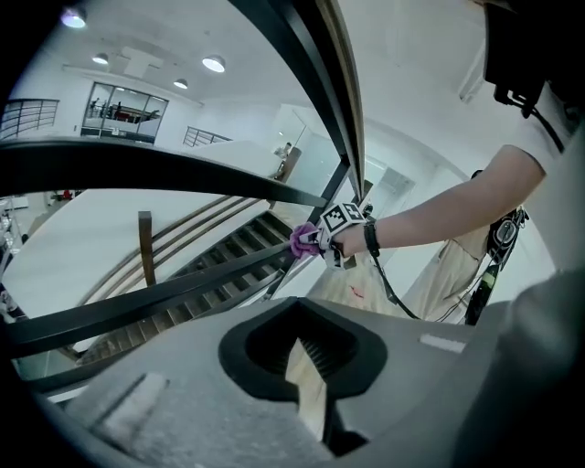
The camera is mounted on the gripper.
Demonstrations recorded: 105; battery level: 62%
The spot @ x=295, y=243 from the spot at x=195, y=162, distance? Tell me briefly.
Straight-line distance, the spot @ x=295, y=243 to the spot at x=195, y=162: 1.2 ft.

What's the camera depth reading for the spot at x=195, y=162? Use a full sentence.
The distance from the camera to the spot at x=195, y=162 is 0.3 ft.

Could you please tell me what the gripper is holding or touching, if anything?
The gripper at the bottom of the view does not appear to be holding anything.

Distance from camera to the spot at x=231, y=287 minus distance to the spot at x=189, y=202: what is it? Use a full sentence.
Along the viewing axis, the spot at x=231, y=287 lies beyond the spot at x=189, y=202 by 0.9 ft.

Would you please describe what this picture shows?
A fisheye view shows an outstretched arm with a dark wristband holding a device with black-and-white markers and a purple end near a dark railing, with a staircase, white walls and ceiling lights beyond.

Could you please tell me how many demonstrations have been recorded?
105 demonstrations

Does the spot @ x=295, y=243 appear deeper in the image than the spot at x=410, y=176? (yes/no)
No.

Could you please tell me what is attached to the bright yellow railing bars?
The railing bars are black, not yellow.

